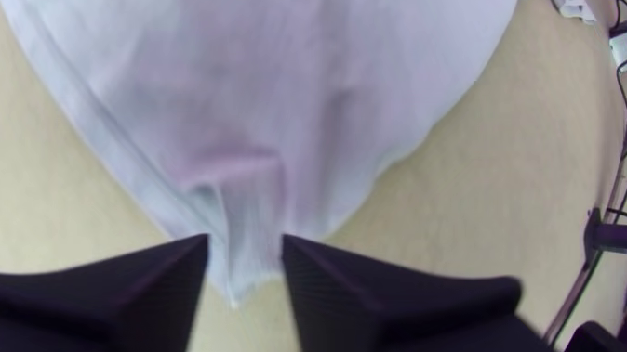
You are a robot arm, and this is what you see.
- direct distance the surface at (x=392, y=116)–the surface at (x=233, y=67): 3 in
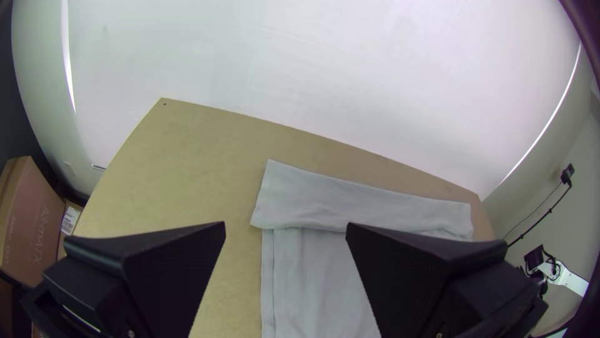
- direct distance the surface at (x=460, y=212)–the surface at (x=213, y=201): 29 in
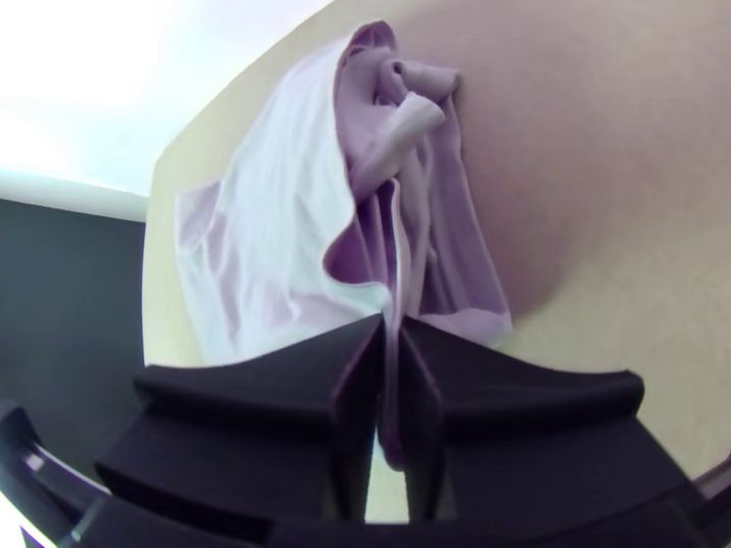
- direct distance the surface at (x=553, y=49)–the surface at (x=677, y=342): 6 in
